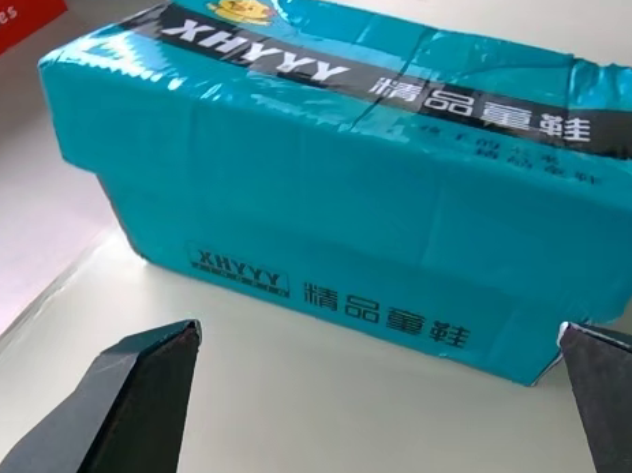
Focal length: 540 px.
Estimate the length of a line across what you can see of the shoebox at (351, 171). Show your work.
Actual span ≈ 14.5 cm
Edges: (319, 316), (386, 17)
Apparent span = sqrt((386 - 319)^2 + (316 - 17)^2) = 306 px
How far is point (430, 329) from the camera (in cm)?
23.8
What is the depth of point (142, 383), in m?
0.07
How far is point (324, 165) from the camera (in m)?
0.19
